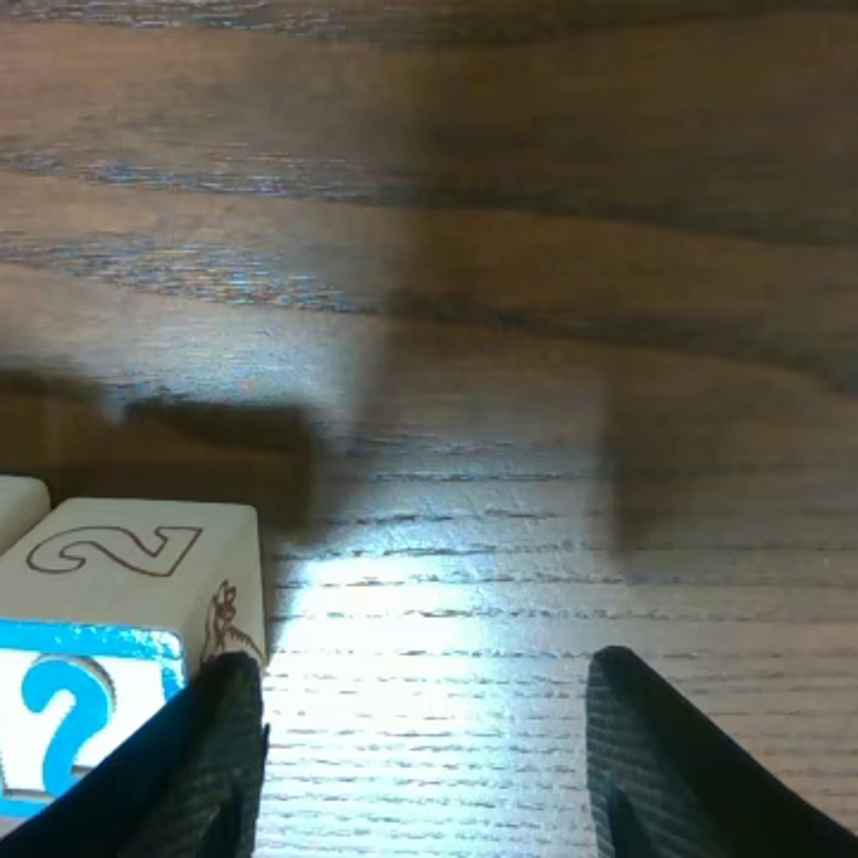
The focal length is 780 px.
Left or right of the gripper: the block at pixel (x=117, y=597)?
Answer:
For the block at pixel (x=117, y=597), it's left.
